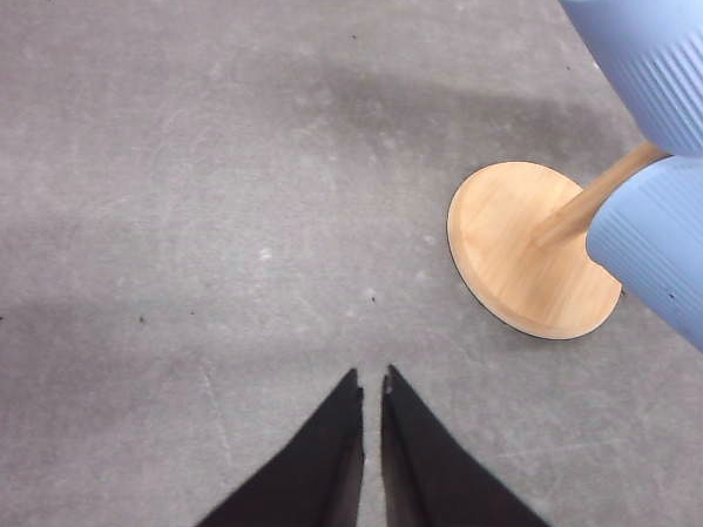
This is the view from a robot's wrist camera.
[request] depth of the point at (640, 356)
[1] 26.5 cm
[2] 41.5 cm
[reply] 2
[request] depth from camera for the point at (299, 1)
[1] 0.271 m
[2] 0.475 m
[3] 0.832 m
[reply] 2
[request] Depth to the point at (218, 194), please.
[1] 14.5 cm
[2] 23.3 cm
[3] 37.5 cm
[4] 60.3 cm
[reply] 3
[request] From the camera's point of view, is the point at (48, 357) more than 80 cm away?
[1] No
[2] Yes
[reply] 1
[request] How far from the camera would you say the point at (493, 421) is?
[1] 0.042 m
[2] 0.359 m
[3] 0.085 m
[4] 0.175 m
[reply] 2
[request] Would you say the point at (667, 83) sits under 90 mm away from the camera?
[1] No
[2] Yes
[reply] 1
